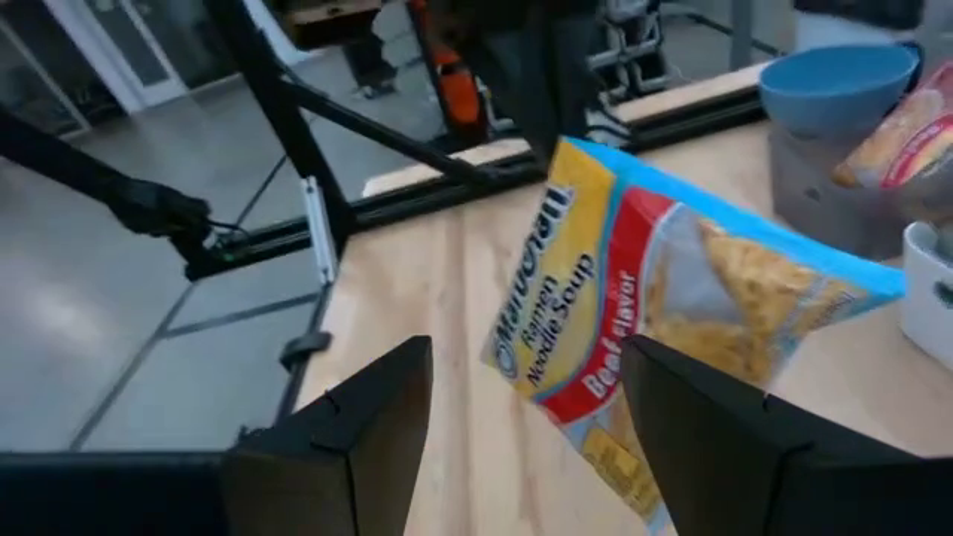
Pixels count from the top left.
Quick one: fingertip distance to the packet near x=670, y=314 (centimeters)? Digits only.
6.5
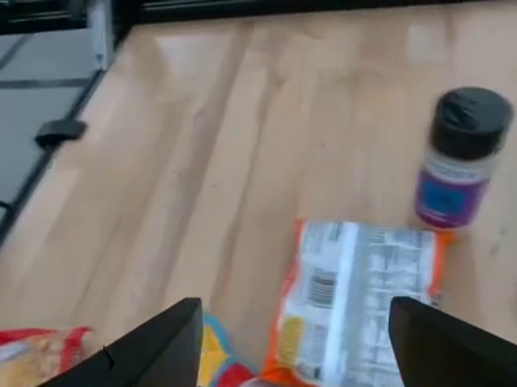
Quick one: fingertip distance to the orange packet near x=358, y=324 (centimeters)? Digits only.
16.8
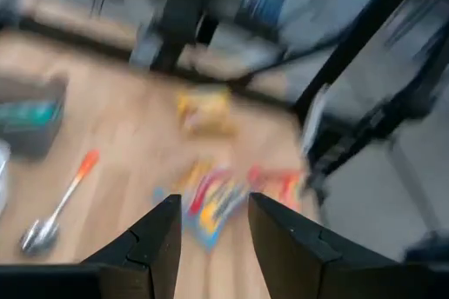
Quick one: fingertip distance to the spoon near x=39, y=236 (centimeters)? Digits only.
32.7
